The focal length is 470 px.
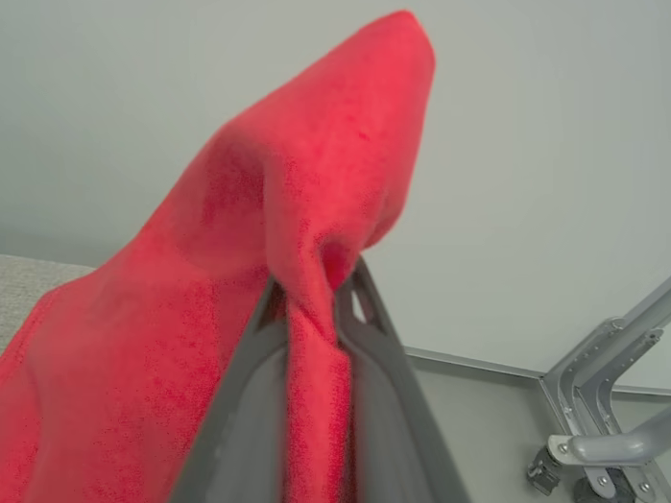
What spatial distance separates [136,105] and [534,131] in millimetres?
449

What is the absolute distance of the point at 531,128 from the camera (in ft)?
1.822

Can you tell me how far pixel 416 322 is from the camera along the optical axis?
777 mm

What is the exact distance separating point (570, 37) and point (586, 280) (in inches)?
16.61

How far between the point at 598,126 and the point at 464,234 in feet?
0.692

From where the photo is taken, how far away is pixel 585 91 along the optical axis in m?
0.534

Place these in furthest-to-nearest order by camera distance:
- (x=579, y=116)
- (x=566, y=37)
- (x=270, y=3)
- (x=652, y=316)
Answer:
(x=652, y=316), (x=579, y=116), (x=566, y=37), (x=270, y=3)

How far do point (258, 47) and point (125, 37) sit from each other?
123 mm

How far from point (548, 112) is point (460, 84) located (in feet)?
0.401

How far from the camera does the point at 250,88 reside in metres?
0.473

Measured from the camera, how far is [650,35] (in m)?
0.499

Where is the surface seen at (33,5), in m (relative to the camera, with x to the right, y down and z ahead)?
(-0.264, -0.215, 0.391)

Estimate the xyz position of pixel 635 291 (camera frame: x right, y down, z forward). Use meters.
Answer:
(0.516, 0.068, 0.811)

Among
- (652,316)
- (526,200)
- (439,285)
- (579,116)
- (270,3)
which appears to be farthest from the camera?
(652,316)

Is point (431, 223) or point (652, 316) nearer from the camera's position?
point (431, 223)

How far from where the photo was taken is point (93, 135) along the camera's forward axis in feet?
1.573

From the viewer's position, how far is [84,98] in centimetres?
45.2

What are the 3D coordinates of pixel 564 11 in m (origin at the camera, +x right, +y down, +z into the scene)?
(0.233, -0.245, 0.469)

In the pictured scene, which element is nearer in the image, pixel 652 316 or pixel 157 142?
pixel 157 142

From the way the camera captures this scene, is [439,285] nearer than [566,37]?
No

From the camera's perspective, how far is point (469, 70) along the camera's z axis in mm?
495

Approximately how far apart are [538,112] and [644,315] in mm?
473

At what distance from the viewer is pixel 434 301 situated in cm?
74.6
